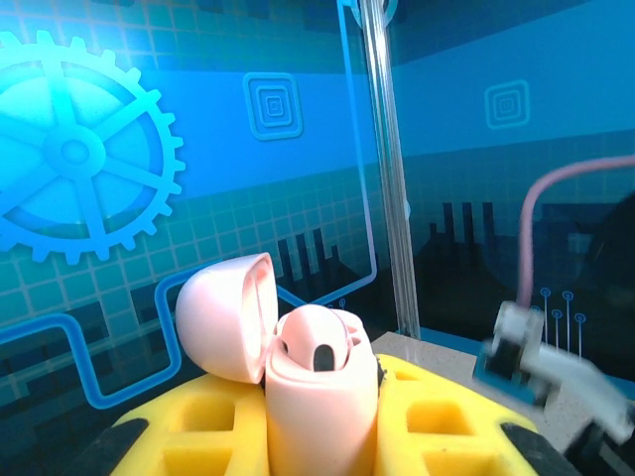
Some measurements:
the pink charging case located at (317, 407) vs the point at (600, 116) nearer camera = pink charging case located at (317, 407)
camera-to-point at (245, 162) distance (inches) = 26.0
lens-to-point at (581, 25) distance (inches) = 22.5
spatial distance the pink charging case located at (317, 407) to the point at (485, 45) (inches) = 30.5
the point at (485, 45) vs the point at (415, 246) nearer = point at (485, 45)
